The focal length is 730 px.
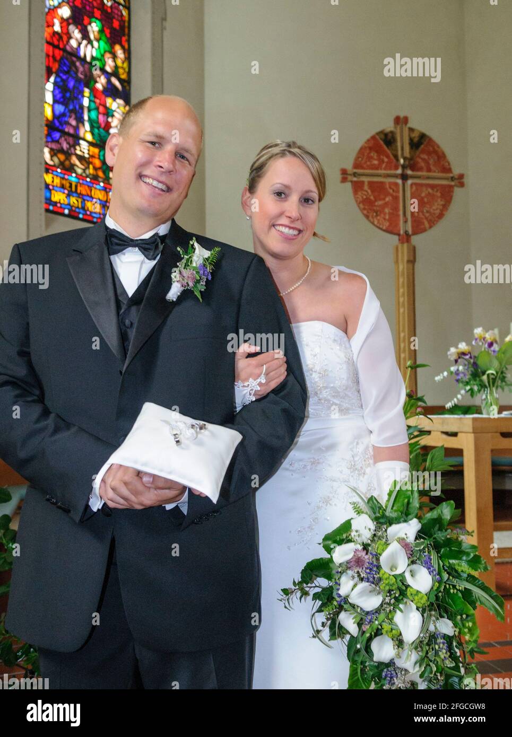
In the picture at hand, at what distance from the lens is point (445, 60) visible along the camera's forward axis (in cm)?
1007

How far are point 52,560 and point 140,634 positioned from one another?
254 millimetres

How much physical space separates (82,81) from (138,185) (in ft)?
20.1

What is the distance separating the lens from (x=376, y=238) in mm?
9688

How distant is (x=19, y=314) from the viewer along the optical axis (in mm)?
1710

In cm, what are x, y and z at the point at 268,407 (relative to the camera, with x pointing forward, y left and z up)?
(168, -3, -9)

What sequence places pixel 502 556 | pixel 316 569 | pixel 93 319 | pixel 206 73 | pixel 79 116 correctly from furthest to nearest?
1. pixel 206 73
2. pixel 79 116
3. pixel 502 556
4. pixel 316 569
5. pixel 93 319

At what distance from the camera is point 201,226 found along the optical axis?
8.84m

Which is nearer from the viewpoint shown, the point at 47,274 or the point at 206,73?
the point at 47,274

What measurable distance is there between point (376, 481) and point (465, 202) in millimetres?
8517

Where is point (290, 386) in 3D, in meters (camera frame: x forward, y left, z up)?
(1.76, -0.08, -0.04)

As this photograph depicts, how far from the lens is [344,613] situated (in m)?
1.84

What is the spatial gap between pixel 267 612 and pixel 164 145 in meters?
1.40

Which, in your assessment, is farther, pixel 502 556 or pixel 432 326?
pixel 432 326

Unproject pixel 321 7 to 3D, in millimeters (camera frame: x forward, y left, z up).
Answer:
(9617, -863, 4781)

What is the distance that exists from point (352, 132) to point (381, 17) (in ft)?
5.44

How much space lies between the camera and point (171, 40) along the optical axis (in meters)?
8.43

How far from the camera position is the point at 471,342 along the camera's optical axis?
32.4 feet

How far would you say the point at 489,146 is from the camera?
32.2 ft

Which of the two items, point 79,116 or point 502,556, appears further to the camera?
point 79,116

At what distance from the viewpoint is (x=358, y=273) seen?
2.74m

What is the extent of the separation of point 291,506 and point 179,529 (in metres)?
0.81

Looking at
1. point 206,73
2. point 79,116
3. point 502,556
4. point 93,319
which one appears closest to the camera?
point 93,319
